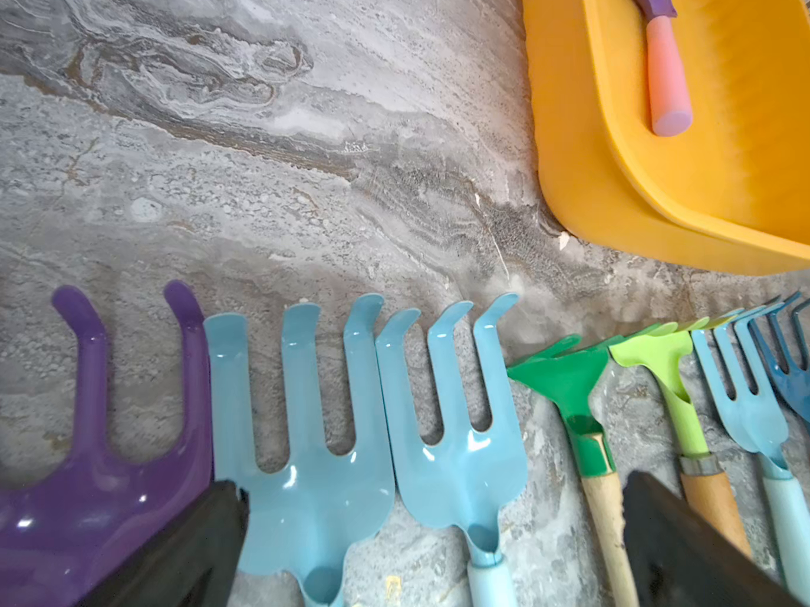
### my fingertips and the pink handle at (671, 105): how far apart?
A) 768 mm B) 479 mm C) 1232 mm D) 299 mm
D) 299 mm

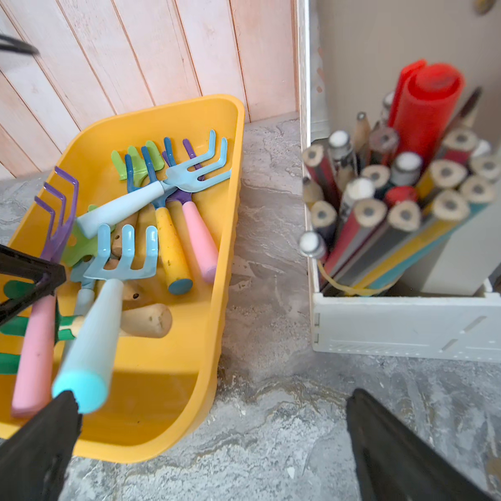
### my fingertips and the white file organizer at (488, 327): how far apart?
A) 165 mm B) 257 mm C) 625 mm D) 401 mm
A) 165 mm

